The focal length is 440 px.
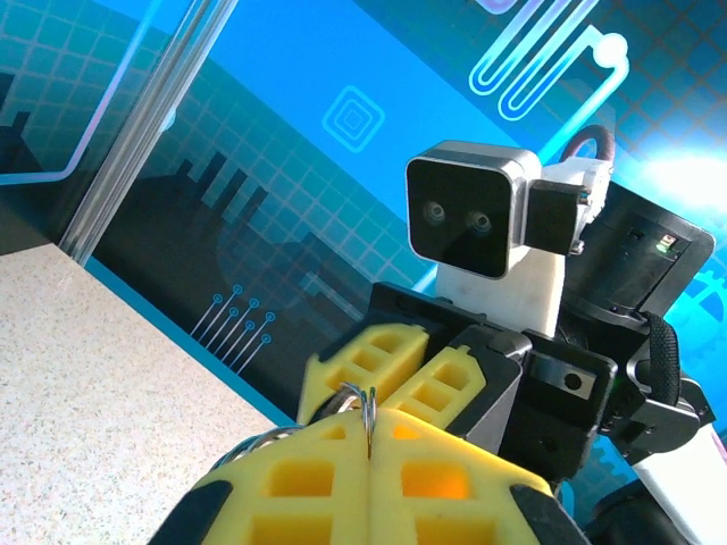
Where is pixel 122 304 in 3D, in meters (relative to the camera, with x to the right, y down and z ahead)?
(-0.405, 0.055, 0.737)

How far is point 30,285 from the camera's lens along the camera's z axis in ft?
2.120

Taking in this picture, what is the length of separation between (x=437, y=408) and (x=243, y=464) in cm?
7.8

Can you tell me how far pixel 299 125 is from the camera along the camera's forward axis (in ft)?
2.176

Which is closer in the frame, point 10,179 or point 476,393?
point 476,393

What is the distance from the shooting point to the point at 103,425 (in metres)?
0.560

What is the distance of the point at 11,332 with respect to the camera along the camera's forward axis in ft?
1.883

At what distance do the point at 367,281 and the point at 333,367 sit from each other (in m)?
0.570

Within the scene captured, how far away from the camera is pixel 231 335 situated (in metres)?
0.789

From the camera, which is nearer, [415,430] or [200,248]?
[415,430]

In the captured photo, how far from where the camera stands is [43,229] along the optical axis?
69.4cm

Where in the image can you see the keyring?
[362,400]

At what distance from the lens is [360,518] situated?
0.186 feet

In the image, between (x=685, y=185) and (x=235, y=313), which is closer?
(x=685, y=185)

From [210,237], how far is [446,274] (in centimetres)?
63.1

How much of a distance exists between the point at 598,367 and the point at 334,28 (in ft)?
1.990

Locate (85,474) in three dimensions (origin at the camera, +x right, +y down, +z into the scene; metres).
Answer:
(-0.319, 0.232, 0.502)

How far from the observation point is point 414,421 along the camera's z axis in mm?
83
